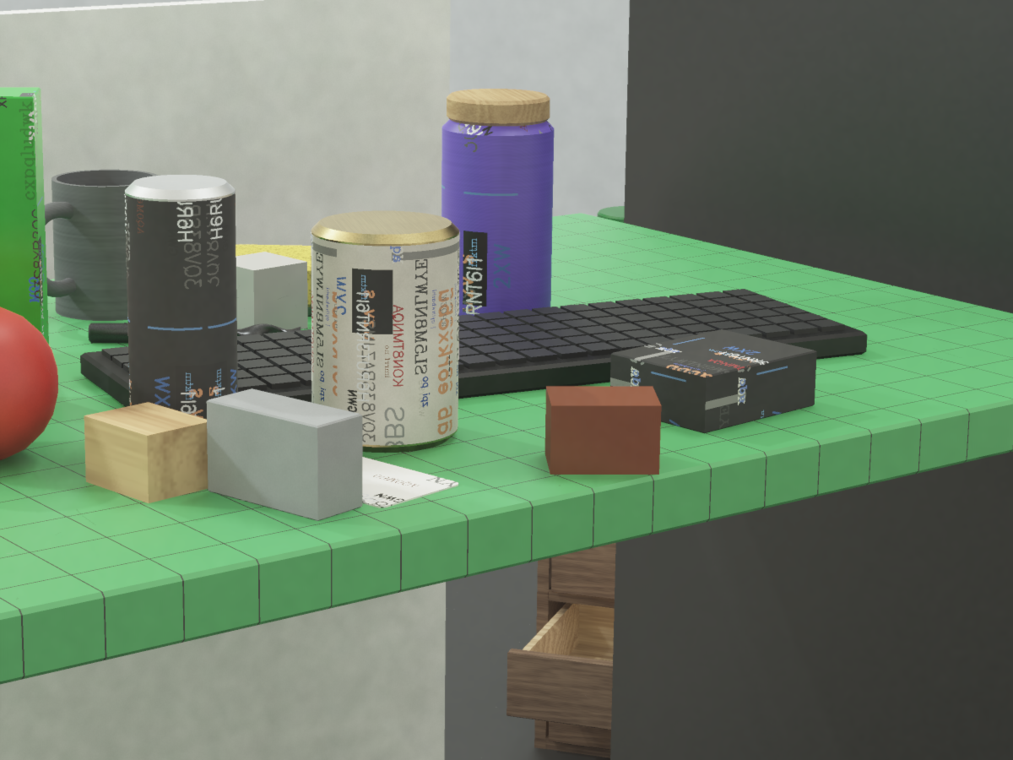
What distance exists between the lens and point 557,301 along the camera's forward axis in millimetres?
1579

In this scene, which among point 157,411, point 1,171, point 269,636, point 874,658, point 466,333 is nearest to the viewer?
point 157,411

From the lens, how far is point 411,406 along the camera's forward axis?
1219mm

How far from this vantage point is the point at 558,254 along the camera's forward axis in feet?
5.673

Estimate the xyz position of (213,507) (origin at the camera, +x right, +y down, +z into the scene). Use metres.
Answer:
(-0.134, 0.059, 1.132)

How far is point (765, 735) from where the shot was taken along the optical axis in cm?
188.6

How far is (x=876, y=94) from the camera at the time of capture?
1.701 m

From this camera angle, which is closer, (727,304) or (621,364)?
(621,364)

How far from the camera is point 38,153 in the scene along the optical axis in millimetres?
1271

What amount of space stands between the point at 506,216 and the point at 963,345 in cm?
28.3

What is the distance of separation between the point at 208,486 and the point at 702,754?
0.881 m

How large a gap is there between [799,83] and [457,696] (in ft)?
4.447

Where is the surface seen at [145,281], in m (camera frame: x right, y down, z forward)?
(-0.173, -0.047, 1.185)

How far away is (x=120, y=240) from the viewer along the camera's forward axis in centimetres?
149.6

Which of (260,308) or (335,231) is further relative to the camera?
(260,308)

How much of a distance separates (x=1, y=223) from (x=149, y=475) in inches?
7.94

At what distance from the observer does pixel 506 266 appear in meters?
1.485
